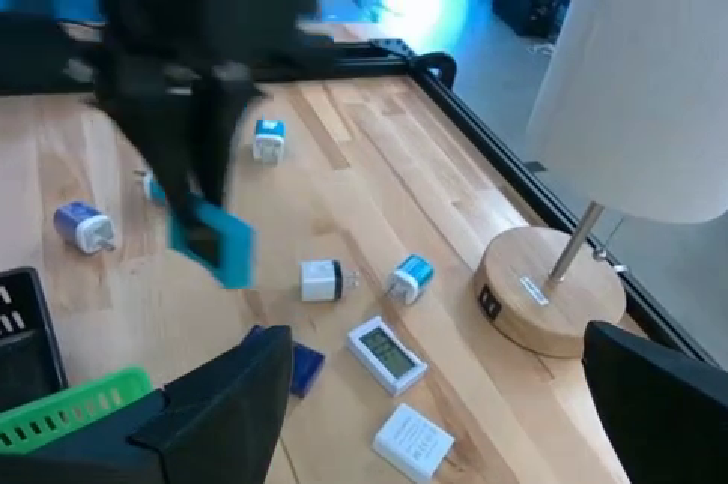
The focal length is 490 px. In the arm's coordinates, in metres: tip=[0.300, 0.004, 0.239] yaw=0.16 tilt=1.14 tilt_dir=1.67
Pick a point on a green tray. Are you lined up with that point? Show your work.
Green tray: at (26, 427)
Where the gripper would land if it went straight down: below the picture
Offset right in the picture ~ -0.198 m
Offset up in the picture ~ 0.062 m
Picture right, in the arm's axes = (cos(yaw), sin(yaw)) = (cos(0.16), sin(0.16)) = (0.987, 0.159)
Picture up, in the arm's axes = (-sin(yaw), cos(yaw)) = (-0.159, 0.987)
Move = offset right * picture right + offset up * picture up = -0.198 * (0.987, 0.159) + 0.062 * (-0.159, 0.987) = (-0.205, 0.030) m
Goal = tip + move = (0.300, 0.004) + (-0.205, 0.030) = (0.095, 0.034) m
Distance to move = sqrt((-0.205)**2 + 0.030**2) = 0.207 m
Lined up (within 0.02 m)? 0.207 >= 0.02, so no
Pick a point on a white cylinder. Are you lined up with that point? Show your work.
White cylinder: at (685, 81)
Where the gripper would land if it went straight down: below the picture
Offset right in the picture ~ 0.139 m
Offset up in the picture ~ 0.188 m
Picture right, in the arm's axes = (cos(yaw), sin(yaw)) = (cos(0.16), sin(0.16)) = (0.987, 0.159)
Picture up, in the arm's axes = (-sin(yaw), cos(yaw)) = (-0.159, 0.987)
Move = offset right * picture right + offset up * picture up = 0.139 * (0.987, 0.159) + 0.188 * (-0.159, 0.987) = (0.107, 0.208) m
Goal = tip + move = (0.300, 0.004) + (0.107, 0.208) = (0.407, 0.212) m
Distance to move = sqrt(0.107**2 + 0.208**2) = 0.234 m
Lined up (within 0.02 m)? 0.234 >= 0.02, so no
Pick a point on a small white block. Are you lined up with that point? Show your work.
Small white block: at (411, 442)
Where the gripper would land if it went straight down: below the picture
Offset right in the picture ~ 0.028 m
Offset up in the picture ~ 0.086 m
Picture right, in the arm's axes = (cos(yaw), sin(yaw)) = (cos(0.16), sin(0.16)) = (0.987, 0.159)
Picture up, in the arm's axes = (-sin(yaw), cos(yaw)) = (-0.159, 0.987)
Move = offset right * picture right + offset up * picture up = 0.028 * (0.987, 0.159) + 0.086 * (-0.159, 0.987) = (0.014, 0.089) m
Goal = tip + move = (0.300, 0.004) + (0.014, 0.089) = (0.314, 0.093) m
Distance to move = sqrt(0.014**2 + 0.089**2) = 0.090 m
Lined up (within 0.02 m)? 0.090 >= 0.02, so no
